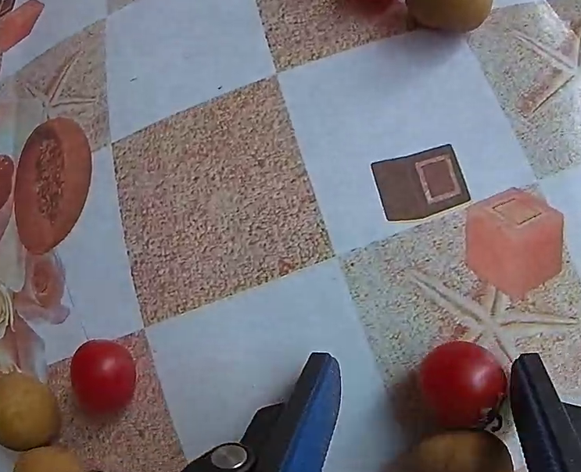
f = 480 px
depth to point (39,463): 12.0 centimeters.
depth of point (286,114): 15.1 centimeters.
point (348,241) camera range: 13.6 centimeters.
point (190,370) camera depth: 13.7 centimeters.
